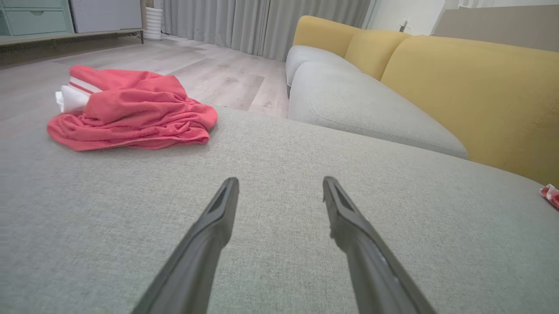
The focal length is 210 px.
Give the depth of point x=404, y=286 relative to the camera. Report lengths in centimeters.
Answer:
About 5.6 cm.
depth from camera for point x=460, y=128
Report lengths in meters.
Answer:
About 0.779 m.
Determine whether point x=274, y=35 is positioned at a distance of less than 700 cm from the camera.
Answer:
Yes.
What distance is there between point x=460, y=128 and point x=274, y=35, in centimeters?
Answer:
About 317.6 cm.
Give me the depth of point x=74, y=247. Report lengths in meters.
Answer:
About 0.153 m.
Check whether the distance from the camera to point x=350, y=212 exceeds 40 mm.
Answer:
Yes.
